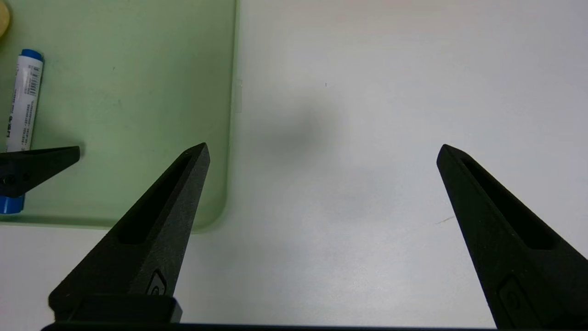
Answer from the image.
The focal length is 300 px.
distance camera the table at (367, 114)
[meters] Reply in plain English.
In camera coordinates, the table at (367, 114) has a depth of 0.27m.

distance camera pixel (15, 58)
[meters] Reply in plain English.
In camera coordinates, pixel (15, 58) has a depth of 0.27m.

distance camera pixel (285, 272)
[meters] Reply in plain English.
In camera coordinates, pixel (285, 272) has a depth of 0.27m.

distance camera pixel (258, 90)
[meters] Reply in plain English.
In camera coordinates, pixel (258, 90) has a depth of 0.28m.

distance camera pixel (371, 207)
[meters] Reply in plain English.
In camera coordinates, pixel (371, 207) has a depth of 0.27m.

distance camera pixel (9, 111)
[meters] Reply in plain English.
In camera coordinates, pixel (9, 111) has a depth of 0.27m.

